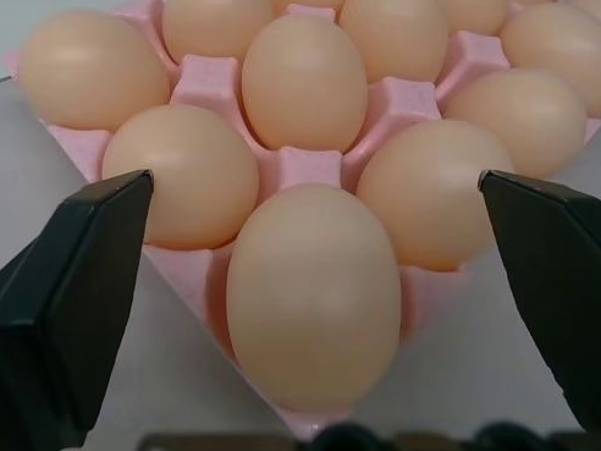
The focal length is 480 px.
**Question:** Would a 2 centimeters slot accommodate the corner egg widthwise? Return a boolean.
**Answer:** false

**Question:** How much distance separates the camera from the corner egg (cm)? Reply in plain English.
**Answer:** The corner egg sits 9 centimeters from the camera.

